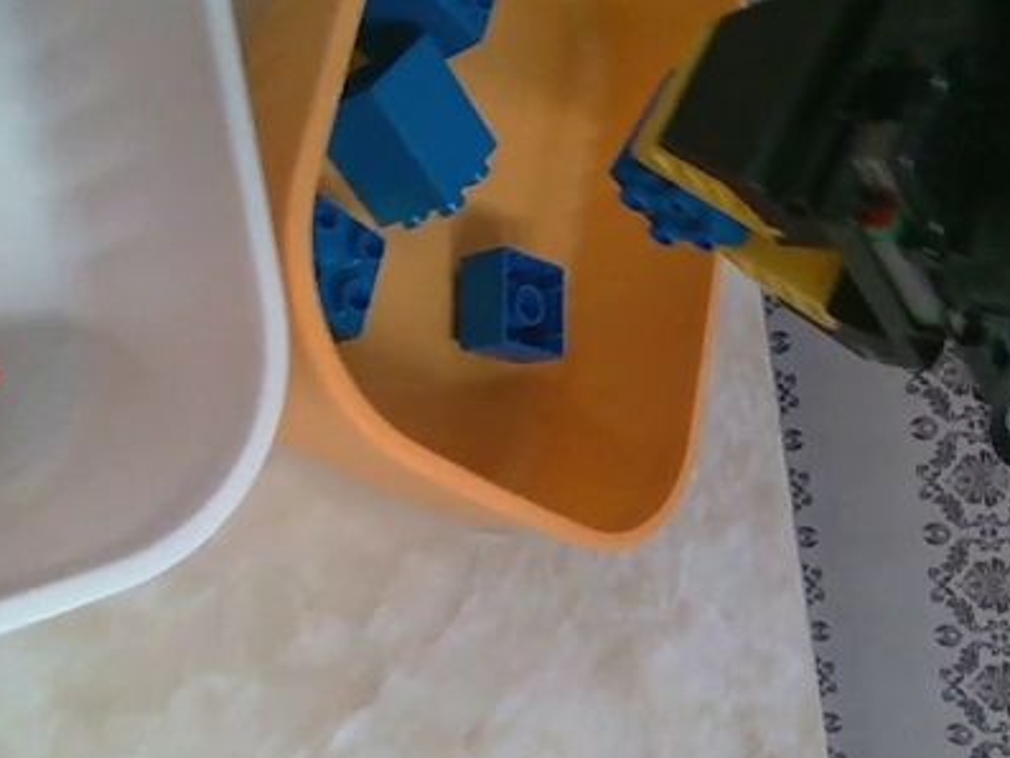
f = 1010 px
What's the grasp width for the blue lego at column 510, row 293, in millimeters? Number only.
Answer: 36
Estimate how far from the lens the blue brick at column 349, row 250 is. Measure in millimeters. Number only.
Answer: 274
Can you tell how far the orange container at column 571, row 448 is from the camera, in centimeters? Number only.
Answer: 35
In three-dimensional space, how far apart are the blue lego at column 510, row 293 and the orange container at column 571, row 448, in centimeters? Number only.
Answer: 6
